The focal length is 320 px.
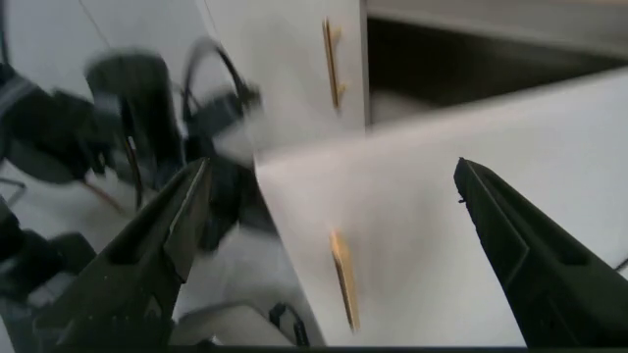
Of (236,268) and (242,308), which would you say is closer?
(242,308)

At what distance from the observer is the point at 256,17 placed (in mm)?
593

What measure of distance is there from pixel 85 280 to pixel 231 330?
2.033 ft

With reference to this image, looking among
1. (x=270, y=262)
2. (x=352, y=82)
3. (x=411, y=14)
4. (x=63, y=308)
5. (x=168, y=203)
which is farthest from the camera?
(x=270, y=262)

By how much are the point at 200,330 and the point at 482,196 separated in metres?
0.666

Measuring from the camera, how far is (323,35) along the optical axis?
51.3 cm

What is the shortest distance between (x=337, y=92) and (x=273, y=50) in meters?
0.175

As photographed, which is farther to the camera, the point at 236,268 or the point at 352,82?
the point at 236,268

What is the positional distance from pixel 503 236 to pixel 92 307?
105 mm

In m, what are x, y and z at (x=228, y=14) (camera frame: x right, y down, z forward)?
(-0.175, -0.329, 0.646)

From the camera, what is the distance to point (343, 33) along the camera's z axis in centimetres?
48.1

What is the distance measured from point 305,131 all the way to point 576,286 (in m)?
0.707

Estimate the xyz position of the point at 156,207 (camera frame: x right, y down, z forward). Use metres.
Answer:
(-0.047, 0.009, 0.094)

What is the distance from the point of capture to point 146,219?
90 mm

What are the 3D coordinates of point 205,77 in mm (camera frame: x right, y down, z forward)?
(-268, -242, 785)

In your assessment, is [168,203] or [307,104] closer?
[168,203]

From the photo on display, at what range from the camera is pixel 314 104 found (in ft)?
2.160

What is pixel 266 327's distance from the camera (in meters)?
0.622

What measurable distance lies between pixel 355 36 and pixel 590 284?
1.524ft

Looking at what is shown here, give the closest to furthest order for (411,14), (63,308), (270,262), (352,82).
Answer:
(63,308) → (411,14) → (352,82) → (270,262)

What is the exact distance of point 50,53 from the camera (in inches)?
22.60

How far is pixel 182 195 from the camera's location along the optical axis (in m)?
0.102

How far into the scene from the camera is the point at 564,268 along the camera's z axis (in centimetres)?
7.4
